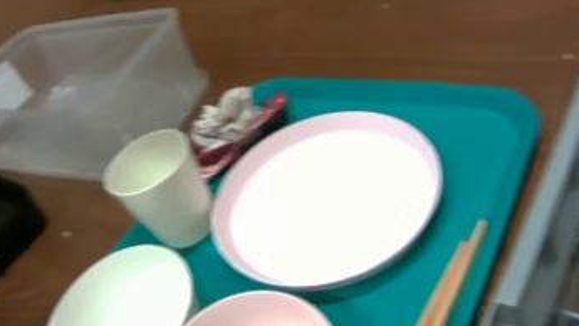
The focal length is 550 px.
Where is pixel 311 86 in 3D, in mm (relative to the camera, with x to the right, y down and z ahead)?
(21, -79, 570)

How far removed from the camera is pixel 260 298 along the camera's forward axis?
0.35 m

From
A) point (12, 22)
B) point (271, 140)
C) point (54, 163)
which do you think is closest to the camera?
point (271, 140)

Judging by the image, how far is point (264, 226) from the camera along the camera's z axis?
1.500ft

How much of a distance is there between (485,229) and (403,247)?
5.7cm

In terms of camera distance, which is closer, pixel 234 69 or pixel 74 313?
pixel 74 313

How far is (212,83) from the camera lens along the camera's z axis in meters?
0.68

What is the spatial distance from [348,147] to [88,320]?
26.5 cm

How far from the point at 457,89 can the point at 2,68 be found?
0.60 metres

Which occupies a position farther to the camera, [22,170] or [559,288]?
[22,170]

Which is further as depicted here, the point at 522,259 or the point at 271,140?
the point at 271,140

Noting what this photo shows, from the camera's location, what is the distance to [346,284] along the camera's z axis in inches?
15.27

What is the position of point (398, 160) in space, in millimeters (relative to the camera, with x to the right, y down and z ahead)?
(89, -2, 464)

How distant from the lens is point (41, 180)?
645mm

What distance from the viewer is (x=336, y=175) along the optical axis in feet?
1.55

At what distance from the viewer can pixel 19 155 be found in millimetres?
646

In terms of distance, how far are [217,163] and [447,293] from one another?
24.9 cm

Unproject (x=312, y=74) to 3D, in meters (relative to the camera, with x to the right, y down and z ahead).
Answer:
(0.024, -0.097, 0.613)

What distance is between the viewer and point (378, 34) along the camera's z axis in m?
0.63

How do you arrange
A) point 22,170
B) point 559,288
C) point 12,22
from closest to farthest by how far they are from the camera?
point 559,288 < point 22,170 < point 12,22

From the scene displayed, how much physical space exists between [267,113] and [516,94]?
0.706 feet

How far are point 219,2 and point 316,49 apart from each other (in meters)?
0.27

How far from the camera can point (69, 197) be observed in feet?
1.95
